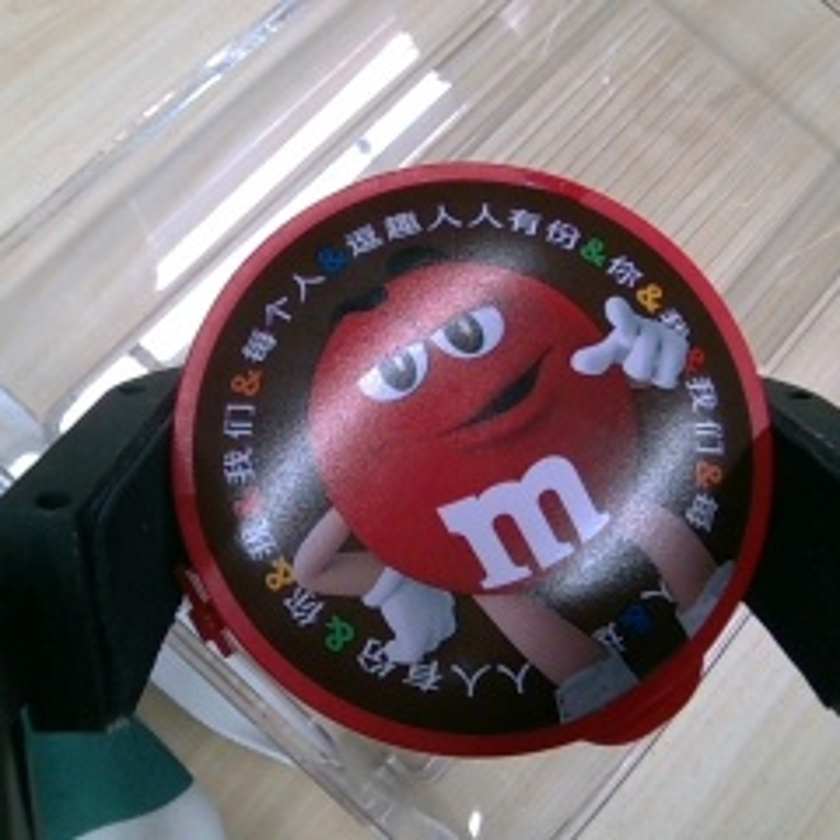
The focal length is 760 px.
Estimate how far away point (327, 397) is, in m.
0.072
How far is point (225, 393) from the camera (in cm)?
7.4
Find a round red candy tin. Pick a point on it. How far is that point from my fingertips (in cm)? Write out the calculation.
Where the fingertips would meet: at (470, 470), depth: about 11.4 cm
Round red candy tin: at (474, 442), depth: about 7.1 cm
Ahead = object depth - fingertip depth = 7.1 - 11.4 = -4.3 cm
Right of the fingertips: about -0.3 cm
Down from the fingertips: about -0.5 cm
Total distance = sqrt(ahead^2 + right^2 + down^2) = sqrt((-4.3)^2 + (-0.3)^2 + (-0.5)^2) = 4.3 cm
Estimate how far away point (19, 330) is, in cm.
22.7
